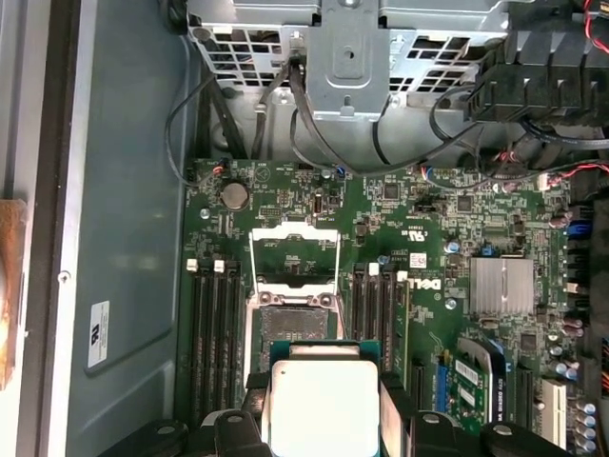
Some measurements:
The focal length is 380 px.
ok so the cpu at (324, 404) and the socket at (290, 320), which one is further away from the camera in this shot The socket
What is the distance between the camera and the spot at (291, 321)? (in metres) Roughly 0.289 m
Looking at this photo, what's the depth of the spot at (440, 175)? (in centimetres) Roughly 29.8 cm
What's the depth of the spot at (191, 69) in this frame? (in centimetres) Roughly 29.9 cm
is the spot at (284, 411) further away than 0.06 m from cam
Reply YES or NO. YES
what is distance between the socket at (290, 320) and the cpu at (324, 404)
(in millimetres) Roughly 143 mm
